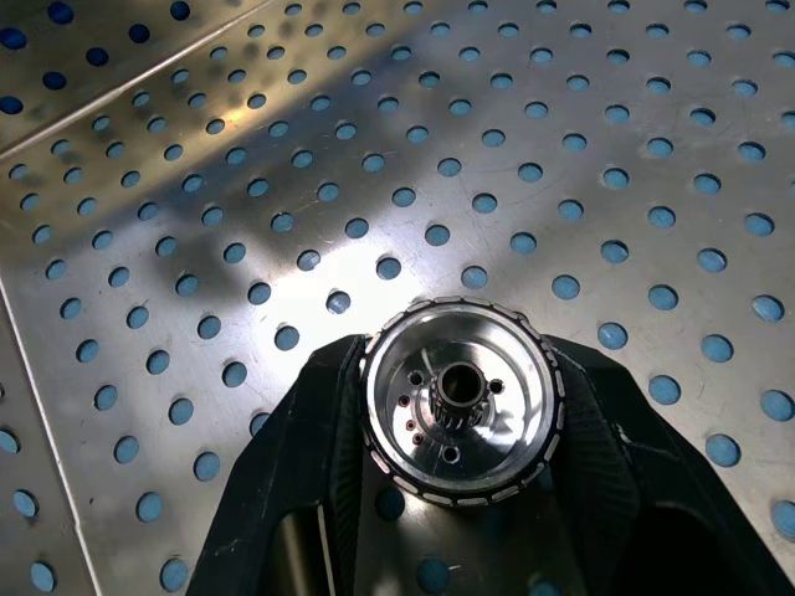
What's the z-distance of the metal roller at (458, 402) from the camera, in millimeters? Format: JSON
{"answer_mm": 89}
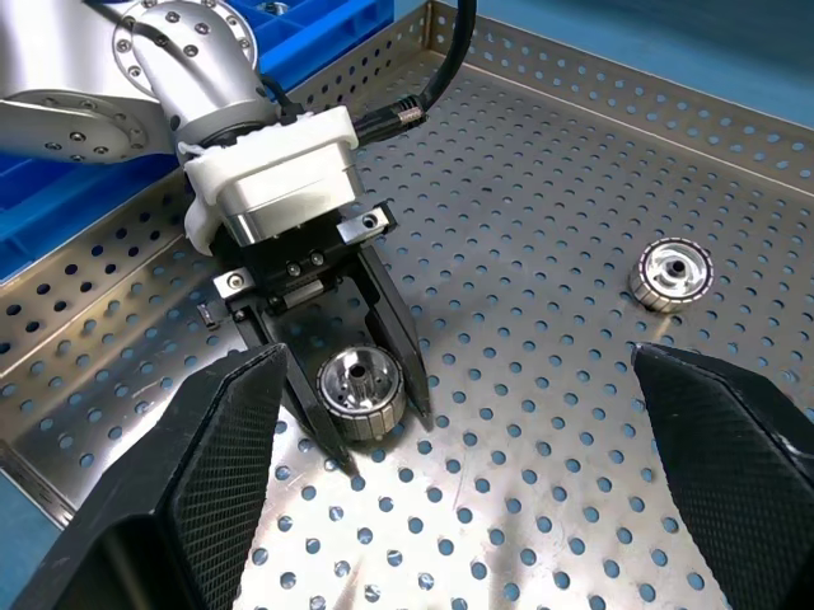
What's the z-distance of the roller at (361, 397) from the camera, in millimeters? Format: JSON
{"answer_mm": 208}
